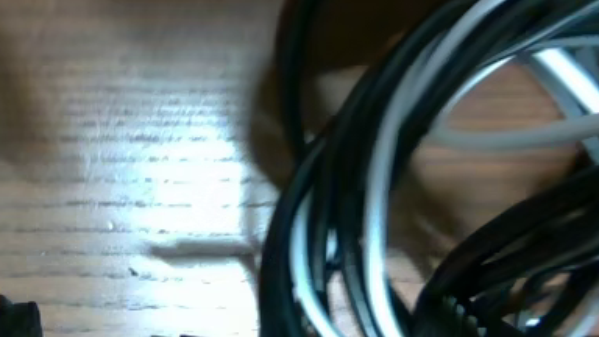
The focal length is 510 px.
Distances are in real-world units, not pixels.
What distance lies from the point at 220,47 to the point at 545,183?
0.095 metres

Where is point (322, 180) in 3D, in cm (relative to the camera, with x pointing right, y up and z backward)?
(0.4, -0.2, -10.2)

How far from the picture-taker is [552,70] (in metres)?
0.119

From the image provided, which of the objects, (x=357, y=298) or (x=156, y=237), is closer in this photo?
(x=357, y=298)

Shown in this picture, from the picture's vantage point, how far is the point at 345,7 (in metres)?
0.109

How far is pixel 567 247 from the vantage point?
0.097m

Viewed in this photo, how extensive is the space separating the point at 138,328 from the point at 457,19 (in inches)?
4.44

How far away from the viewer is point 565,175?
0.145 metres

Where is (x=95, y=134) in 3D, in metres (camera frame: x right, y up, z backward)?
(-0.046, 0.008, -0.110)

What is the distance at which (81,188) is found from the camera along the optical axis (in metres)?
0.115

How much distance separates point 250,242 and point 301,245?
0.033 metres

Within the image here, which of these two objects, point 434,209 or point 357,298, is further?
point 434,209

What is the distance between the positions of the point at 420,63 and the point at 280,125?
0.035 m

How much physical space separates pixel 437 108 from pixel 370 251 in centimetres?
3.1

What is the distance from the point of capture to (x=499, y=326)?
87 mm

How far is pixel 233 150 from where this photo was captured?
11.9 cm

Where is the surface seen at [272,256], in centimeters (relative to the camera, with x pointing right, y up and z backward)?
(-0.6, -1.8, -10.6)

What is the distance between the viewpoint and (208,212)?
0.415ft

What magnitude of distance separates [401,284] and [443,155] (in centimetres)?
4.2

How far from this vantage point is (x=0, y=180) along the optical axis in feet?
0.359

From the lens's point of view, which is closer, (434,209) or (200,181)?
(200,181)
